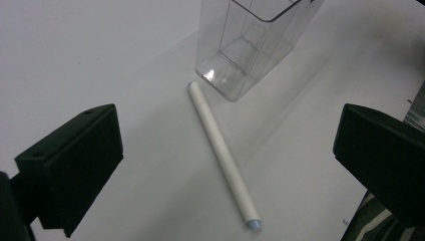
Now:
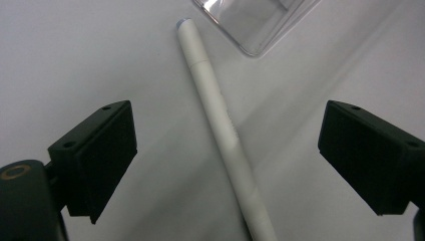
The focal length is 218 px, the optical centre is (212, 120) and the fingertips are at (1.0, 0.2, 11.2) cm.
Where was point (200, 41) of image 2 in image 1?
[202, 92]
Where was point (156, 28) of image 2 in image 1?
[176, 87]
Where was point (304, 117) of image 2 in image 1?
[267, 134]
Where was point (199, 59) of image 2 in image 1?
[201, 101]
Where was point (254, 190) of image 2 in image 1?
[238, 175]
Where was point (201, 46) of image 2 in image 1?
[203, 95]
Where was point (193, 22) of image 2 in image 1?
[198, 83]
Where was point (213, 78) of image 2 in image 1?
[209, 111]
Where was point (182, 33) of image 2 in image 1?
[191, 88]
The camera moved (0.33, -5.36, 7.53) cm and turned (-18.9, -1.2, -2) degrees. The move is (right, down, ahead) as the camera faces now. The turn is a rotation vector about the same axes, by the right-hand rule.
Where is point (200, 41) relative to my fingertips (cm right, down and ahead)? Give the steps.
In image 1: (202, 92)
Lens distortion: small
With the camera's turn undone = (202, 92) rotated by (18.9, 1.2, 2) degrees = (208, 12)
Shift in y = 12 − 41 = -29 px
Pixels from centre = 12 − 120 = -108 px
Depth = (focal length × move down − pixels from centre × move ahead) / shift = (218 × (-5.36) − (-108) × 7.53) / (-29) = (-1168.48 − (-813.24)) / (-29) = -355.24 / (-29) = 12.2 cm
Right of the camera = (x − centre x) × depth / focal length = (200 − 212) × 12.2 / 218 = -0.7 cm
Down from the camera = (y − centre y) × depth / focal length = (41 − 120) × 12.2 / 218 = -4.4 cm
Offset = (right, down, depth) − fingertips = (-0.7, -4.4, 12.2) − (1.0, 0.2, 11.2) = (-1.7, -4.6, 1.0) cm
Between the fingers? no
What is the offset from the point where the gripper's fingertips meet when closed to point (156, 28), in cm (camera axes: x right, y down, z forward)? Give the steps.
In image 1: (176, 87)
Lens distortion: small
With the camera's turn undone = (176, 87) rotated by (18.9, 1.2, 2) degrees = (179, 5)
Shift in x = 179 − 156 = 23 px
Pixels from centre = 179 − 212 = -33 px
Depth = (focal length × move right − pixels from centre × move ahead) / shift = (218 × 0.33 − (-33) × 7.53) / 23 = (71.94 − (-248.49)) / 23 = 320.43 / 23 = 13.9 cm
Right of the camera = (x − centre x) × depth / focal length = (156 − 212) × 13.9 / 218 = -3.6 cm
Down from the camera = (y − centre y) × depth / focal length = (28 − 120) × 13.9 / 218 = -5.9 cm
Offset = (right, down, depth) − fingertips = (-3.6, -5.9, 13.9) − (1.0, 0.2, 11.2) = (-4.6, -6.1, 2.7) cm
Between the fingers? no
